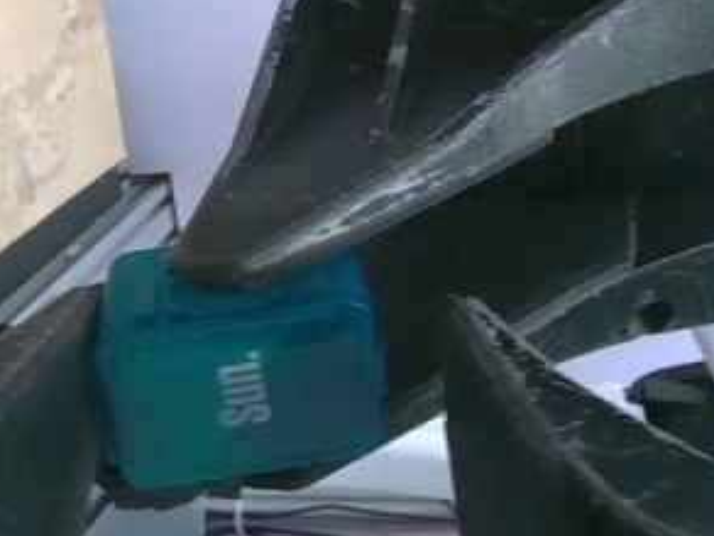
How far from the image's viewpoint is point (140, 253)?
0.14 metres

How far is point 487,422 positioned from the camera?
11.1 centimetres

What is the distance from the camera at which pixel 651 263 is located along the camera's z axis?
0.17 m

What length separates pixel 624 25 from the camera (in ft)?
0.48

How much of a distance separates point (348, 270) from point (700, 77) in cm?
8.2

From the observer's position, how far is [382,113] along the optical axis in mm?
149

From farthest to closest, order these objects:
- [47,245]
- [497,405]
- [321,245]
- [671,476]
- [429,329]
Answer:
[47,245] → [429,329] → [321,245] → [497,405] → [671,476]

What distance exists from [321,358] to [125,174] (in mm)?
654

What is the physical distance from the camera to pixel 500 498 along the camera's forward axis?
0.11m

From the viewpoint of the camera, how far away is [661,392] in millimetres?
500

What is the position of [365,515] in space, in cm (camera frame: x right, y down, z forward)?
(0.6, 20.0, 81.1)

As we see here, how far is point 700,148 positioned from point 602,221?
2.4 cm

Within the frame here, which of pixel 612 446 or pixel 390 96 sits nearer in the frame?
pixel 612 446

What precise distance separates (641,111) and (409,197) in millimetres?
67

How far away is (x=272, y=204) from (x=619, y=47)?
6.0cm

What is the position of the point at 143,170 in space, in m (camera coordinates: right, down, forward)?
(-0.176, -0.081, 0.774)

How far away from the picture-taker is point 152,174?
77.7 centimetres

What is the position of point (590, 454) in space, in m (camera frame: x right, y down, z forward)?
(0.021, 0.016, 0.087)

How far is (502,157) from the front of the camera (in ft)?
0.48

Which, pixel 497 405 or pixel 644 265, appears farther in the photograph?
pixel 644 265

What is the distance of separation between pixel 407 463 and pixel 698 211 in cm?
33.7

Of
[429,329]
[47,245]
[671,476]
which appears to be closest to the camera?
[671,476]

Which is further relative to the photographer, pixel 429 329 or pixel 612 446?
pixel 429 329
